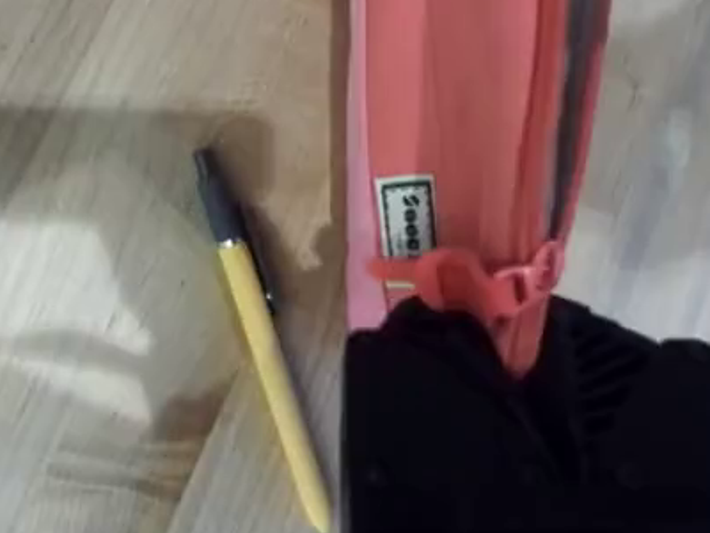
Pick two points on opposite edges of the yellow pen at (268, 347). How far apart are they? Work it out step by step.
Real size: about 14.7 cm
Edges: (203, 150), (329, 528)
Apparent size = sqrt((329 - 203)^2 + (528 - 150)^2) = 398 px
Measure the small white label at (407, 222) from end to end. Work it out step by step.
Real size: about 2.4 cm
Edges: (403, 175), (411, 257)
Apparent size = sqrt((411 - 403)^2 + (257 - 175)^2) = 82 px
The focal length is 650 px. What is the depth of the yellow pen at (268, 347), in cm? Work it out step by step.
Depth = focal length * real size / apparent size = 650 * 14.7 / 398 = 24.0 cm
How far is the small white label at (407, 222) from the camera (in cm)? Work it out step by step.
Depth = focal length * real size / apparent size = 650 * 2.4 / 82 = 19.0 cm
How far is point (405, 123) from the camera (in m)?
0.190
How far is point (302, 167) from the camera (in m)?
0.240
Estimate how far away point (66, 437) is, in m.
0.213
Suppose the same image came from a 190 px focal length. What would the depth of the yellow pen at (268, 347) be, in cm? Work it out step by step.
Depth = focal length * real size / apparent size = 190 * 14.7 / 398 = 7.0 cm
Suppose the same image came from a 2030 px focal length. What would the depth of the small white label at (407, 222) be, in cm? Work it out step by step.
Depth = focal length * real size / apparent size = 2030 * 2.4 / 82 = 59.4 cm
